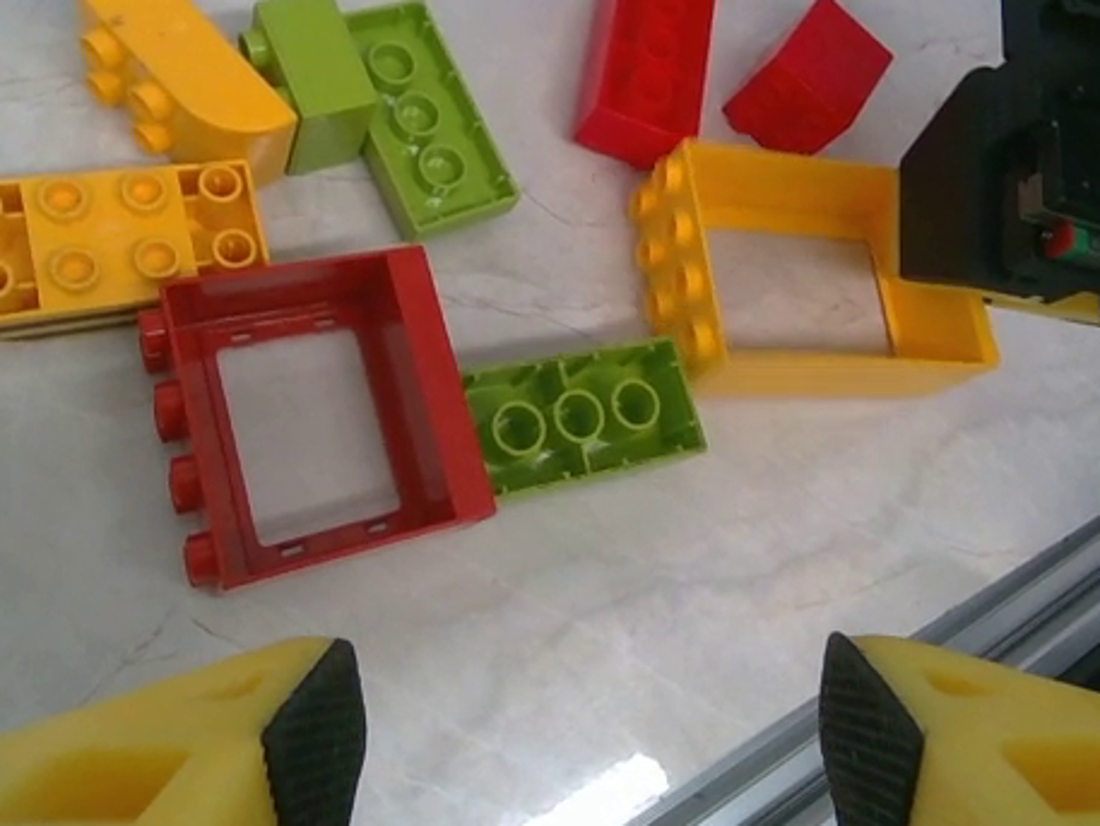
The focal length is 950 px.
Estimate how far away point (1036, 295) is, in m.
0.233
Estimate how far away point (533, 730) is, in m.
0.225
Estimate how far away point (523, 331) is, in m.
0.257
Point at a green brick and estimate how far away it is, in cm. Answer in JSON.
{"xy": [593, 413], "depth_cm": 23.5}
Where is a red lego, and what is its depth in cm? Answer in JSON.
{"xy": [381, 292], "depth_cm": 22.2}
